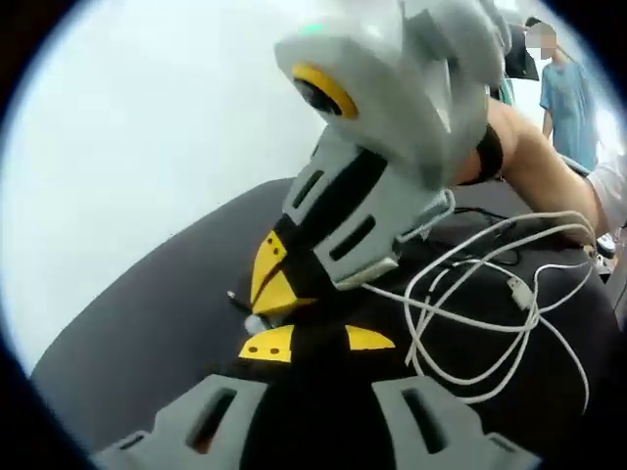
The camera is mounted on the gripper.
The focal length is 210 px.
Comparing how far pixel (x=164, y=361) and pixel (x=223, y=108) are from the camera, the farther is pixel (x=223, y=108).
From the lens, pixel (x=444, y=138) is about 4.3 centimetres away.
In this image, the depth of pixel (x=196, y=225) is roughly 34.6 centimetres.
From where the picture was taken, pixel (x=427, y=146) is about 4.8 centimetres away.
The distance from the camera to pixel (x=258, y=259) is 12.7 centimetres.
